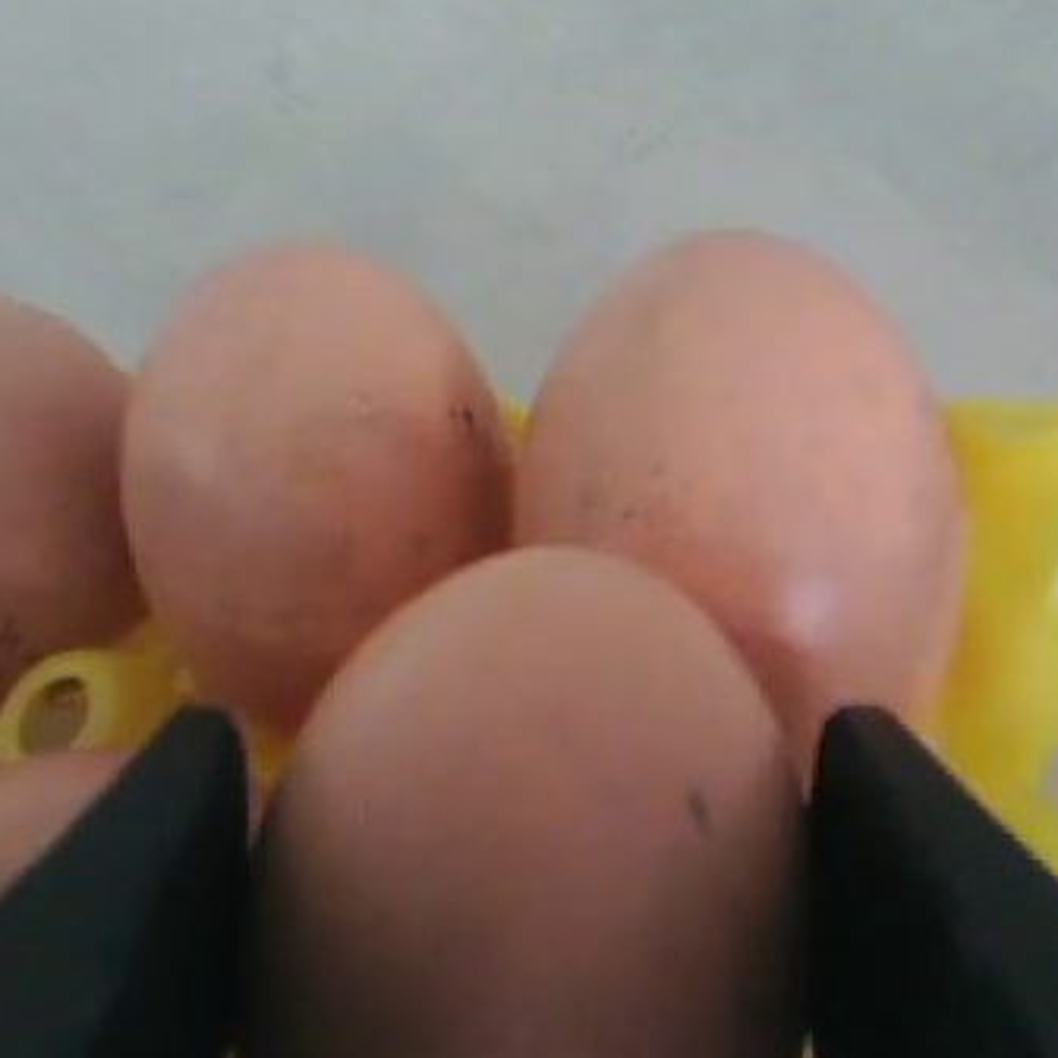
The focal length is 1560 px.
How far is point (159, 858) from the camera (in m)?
0.094
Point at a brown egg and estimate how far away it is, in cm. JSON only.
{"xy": [524, 984], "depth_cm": 9.7}
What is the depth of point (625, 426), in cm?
13.8
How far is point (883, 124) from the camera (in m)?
0.233
